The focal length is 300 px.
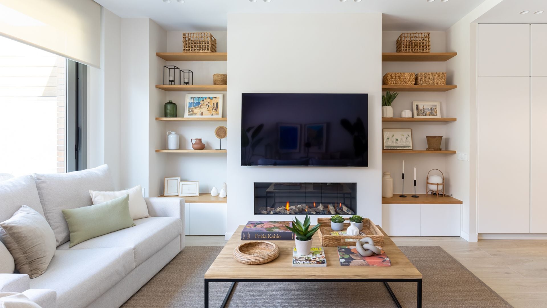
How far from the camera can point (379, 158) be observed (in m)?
3.39

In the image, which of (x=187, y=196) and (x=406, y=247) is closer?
(x=406, y=247)

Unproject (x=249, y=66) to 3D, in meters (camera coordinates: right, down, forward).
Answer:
(-0.28, -0.99, 3.36)

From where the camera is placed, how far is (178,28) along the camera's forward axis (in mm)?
3828

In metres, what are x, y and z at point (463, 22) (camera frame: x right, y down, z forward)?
(2.20, -1.51, 3.43)

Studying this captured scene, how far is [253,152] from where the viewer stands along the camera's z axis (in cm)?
335

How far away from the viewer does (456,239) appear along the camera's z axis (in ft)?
11.2

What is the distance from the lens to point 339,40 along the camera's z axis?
3.34m

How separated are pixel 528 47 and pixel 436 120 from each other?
1.17m

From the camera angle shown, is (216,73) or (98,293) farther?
(216,73)

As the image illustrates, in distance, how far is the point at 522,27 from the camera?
3.29 m

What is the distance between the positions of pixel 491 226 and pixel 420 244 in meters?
0.90

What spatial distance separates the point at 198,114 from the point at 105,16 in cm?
144

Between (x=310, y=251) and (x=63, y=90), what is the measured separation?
2887 mm

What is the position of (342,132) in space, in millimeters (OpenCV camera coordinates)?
(769, -240, 3316)

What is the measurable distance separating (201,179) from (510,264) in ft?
11.3

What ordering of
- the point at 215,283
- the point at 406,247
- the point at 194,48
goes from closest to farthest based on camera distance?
the point at 215,283
the point at 406,247
the point at 194,48

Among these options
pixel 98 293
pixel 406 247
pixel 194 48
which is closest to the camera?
pixel 98 293

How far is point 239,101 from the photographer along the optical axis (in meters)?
3.39

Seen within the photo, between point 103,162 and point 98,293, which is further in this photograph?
point 103,162

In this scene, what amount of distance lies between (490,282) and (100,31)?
4.41 m

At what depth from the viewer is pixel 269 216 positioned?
3434mm

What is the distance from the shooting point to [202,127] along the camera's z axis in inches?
157
